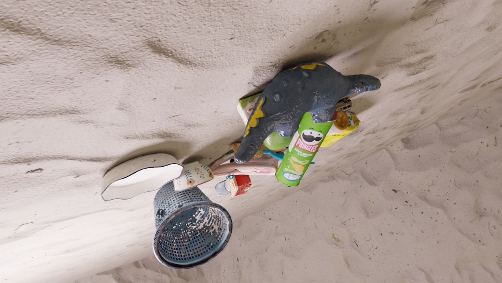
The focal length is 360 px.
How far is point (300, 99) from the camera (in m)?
0.667
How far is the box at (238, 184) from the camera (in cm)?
132.9
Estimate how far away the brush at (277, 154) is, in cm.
103.6
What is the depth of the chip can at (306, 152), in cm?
87.5
